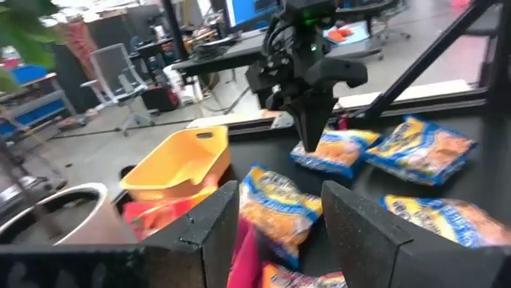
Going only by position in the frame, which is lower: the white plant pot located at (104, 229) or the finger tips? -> In the frame, the white plant pot located at (104, 229) appears lower than the finger tips.
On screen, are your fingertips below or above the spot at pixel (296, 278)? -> In the picture, the fingertips are above the spot at pixel (296, 278).
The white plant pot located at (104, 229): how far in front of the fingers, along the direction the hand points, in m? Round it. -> Approx. 0.15 m.
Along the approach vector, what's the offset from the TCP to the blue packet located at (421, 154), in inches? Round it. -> 10 in along the approach axis.
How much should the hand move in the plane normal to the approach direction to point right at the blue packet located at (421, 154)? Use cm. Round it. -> Move the gripper 23 cm to the right and 8 cm down.
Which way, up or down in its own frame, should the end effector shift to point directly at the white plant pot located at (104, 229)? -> You'd move down.
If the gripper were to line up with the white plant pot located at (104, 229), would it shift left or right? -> I'd say left.
